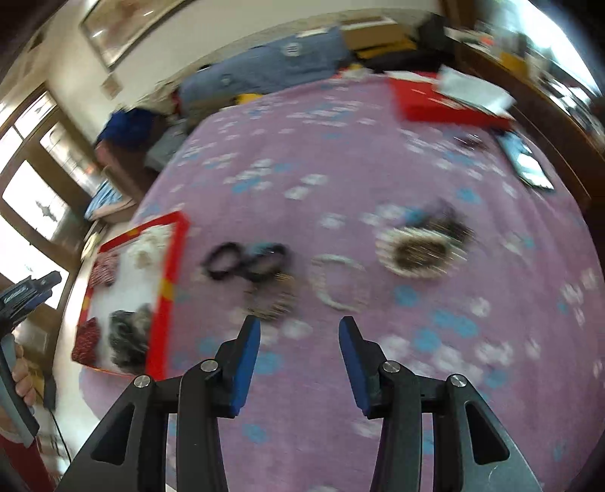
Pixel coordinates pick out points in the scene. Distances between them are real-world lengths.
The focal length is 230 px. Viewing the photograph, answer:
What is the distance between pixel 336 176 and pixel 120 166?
5.980 ft

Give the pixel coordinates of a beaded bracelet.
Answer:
[270, 300]

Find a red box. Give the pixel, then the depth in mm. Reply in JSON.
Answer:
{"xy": [434, 101], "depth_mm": 295}

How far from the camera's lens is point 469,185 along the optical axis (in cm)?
23.6

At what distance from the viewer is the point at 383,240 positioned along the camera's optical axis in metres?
0.240

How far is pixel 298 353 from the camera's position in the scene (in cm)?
20.8

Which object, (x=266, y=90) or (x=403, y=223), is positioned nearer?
(x=403, y=223)

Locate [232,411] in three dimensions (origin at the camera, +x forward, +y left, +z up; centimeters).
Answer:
(6.3, 2.2, -4.9)

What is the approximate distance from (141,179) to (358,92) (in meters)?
1.794

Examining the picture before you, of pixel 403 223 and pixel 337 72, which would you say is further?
pixel 337 72

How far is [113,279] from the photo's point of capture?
1.107 ft

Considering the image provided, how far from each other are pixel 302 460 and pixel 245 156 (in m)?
0.477

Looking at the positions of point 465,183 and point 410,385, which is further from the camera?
point 465,183

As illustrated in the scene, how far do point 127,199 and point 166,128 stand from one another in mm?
723

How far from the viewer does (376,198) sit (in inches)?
10.59

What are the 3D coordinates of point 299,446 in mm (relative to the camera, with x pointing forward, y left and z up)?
(160, 0, -167)

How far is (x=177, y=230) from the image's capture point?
1.069ft

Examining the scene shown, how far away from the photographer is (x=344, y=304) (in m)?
0.218

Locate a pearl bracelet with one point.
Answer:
(338, 282)

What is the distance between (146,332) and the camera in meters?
0.224
